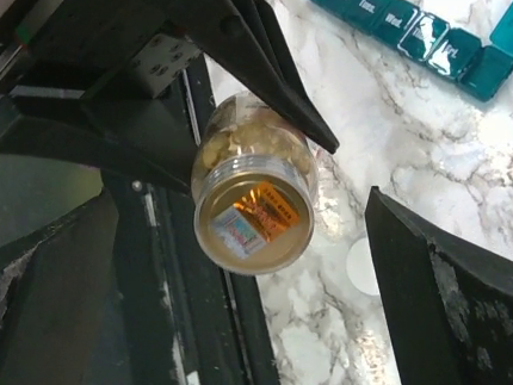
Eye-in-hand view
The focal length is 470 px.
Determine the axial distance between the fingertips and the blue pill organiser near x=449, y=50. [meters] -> 0.218m.
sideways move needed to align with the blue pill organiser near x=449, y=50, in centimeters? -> Right 16.1cm.
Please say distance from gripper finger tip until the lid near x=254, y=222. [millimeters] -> 9mm.
